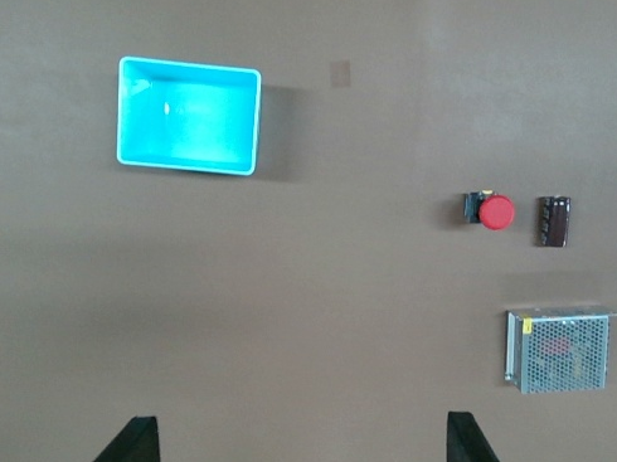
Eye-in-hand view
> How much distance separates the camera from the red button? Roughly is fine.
20 inches
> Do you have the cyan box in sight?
yep
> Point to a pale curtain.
can't see any pale curtain
